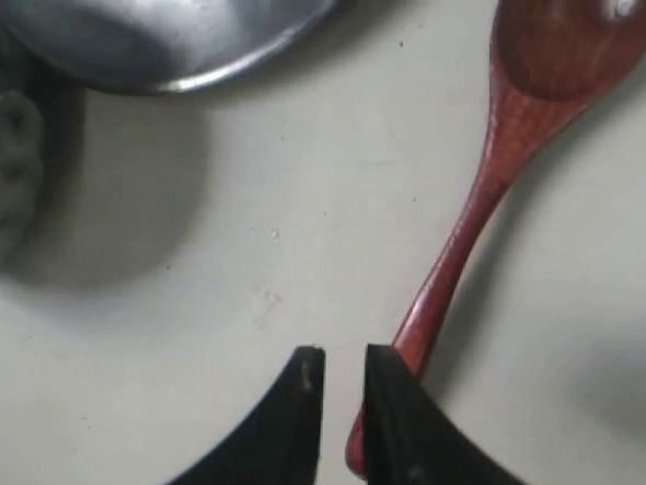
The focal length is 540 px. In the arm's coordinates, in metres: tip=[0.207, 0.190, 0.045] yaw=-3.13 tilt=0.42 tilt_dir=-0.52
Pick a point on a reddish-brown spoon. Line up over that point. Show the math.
Reddish-brown spoon: at (561, 52)
Where the gripper would land: (397, 328)
Error right in the image ~ 0.039 m
Error up in the image ~ 0.078 m
Image right, in the arm's axes = (cos(yaw), sin(yaw)) = (cos(-3.13), sin(-3.13)) = (-1.000, -0.012)
Image up, in the arm's axes = (-sin(yaw), cos(yaw)) = (0.012, -1.000)
Move = error right * image right + error up * image up = 0.039 * (-1.000, -0.012) + 0.078 * (0.012, -1.000) = (-0.038, -0.078) m
Goal = tip + move = (0.207, 0.190) + (-0.038, -0.078) = (0.169, 0.112) m
Length of the move = sqrt((-0.038)**2 + (-0.078)**2) = 0.087 m
Lined up before the move (within 0.02 m)? 0.087 >= 0.02, so no
